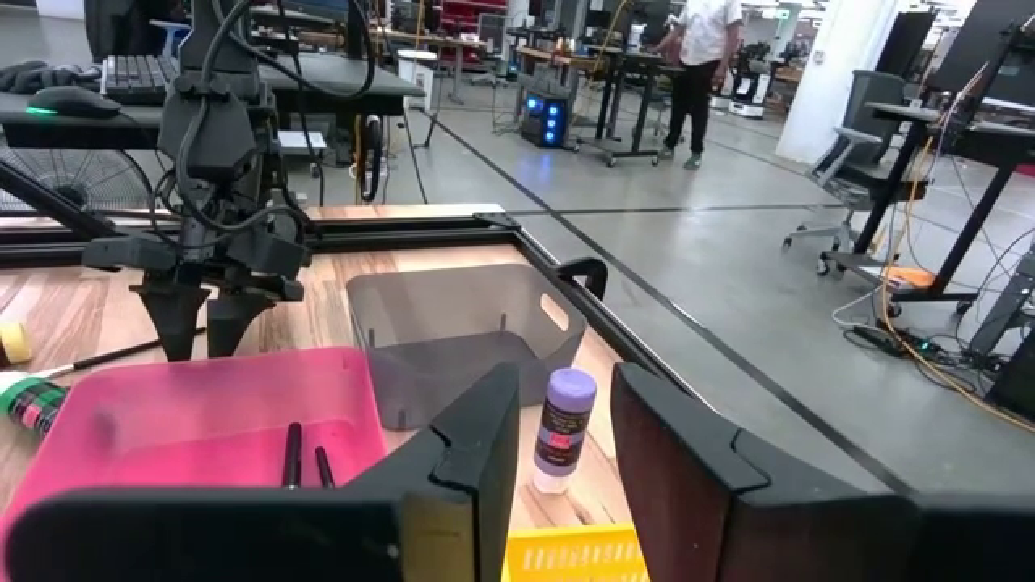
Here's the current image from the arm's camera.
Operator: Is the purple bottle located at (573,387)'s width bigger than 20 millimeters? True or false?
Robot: true
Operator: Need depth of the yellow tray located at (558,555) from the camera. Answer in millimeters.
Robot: 306 millimeters
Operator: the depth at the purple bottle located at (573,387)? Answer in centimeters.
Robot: 36 centimeters
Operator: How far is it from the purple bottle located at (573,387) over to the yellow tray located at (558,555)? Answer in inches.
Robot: 4 inches
